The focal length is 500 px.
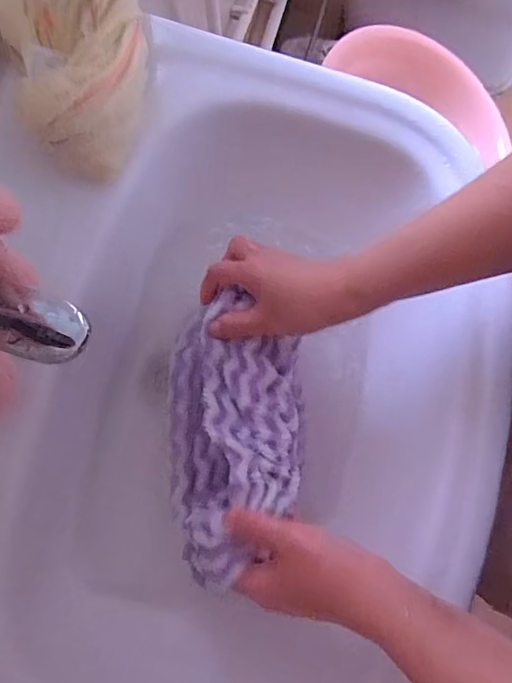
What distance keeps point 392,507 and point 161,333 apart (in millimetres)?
267

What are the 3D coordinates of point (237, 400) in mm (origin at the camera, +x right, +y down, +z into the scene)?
(-14, 47, 408)

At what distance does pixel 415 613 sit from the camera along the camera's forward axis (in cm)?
28.2

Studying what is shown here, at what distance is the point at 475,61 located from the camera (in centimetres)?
128.7

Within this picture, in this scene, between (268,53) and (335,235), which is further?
(335,235)

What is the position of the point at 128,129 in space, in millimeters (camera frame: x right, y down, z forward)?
(-95, -159, 381)

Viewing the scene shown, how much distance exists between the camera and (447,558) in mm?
405

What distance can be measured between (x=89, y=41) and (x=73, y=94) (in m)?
0.04

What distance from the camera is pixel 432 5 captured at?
1.14 m

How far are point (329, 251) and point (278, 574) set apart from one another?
11.75 inches

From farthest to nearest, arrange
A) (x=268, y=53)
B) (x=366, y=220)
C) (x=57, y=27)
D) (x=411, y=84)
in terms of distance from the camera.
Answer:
(x=411, y=84) > (x=366, y=220) > (x=268, y=53) > (x=57, y=27)

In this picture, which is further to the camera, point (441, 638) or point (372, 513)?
point (372, 513)

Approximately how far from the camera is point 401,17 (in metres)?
1.20

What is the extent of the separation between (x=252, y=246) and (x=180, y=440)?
185 millimetres

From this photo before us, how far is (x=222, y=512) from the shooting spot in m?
0.35

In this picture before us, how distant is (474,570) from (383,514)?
0.267 feet

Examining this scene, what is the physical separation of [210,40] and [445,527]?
45.4cm

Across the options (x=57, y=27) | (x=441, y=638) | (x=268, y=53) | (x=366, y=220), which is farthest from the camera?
(x=366, y=220)

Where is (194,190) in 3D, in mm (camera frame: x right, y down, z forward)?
(-55, -139, 462)

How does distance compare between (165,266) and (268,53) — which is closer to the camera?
(268,53)

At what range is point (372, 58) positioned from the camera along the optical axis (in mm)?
809

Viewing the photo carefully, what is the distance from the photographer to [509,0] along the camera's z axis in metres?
1.10

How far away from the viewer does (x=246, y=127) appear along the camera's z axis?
434mm
